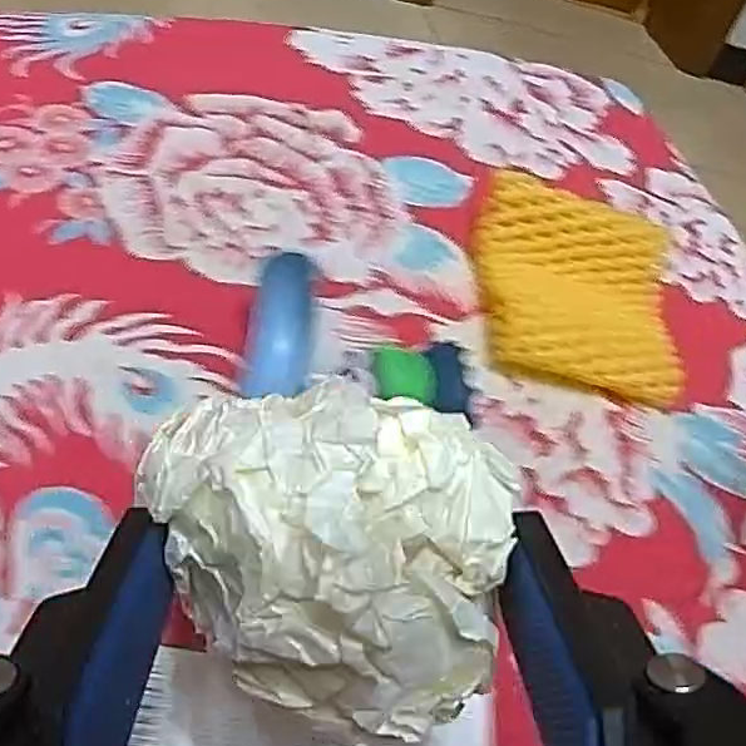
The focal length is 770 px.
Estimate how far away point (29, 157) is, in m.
0.26
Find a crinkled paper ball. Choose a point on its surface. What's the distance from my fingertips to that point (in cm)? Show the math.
Where the fingertips would meet: pixel (341, 530), depth ~ 13.1 cm
Crinkled paper ball: pixel (341, 532), depth ~ 9.8 cm
Forward = object depth - fingertip depth = 9.8 - 13.1 = -3.3 cm
Right of the fingertips ~ 0.0 cm
Down from the fingertips ~ -0.8 cm
Distance = sqrt(forward**2 + right**2 + down**2) = sqrt((-3.3)**2 + 0.0**2 + (-0.8)**2) = 3.4 cm
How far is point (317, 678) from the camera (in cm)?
10.1
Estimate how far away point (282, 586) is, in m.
0.10
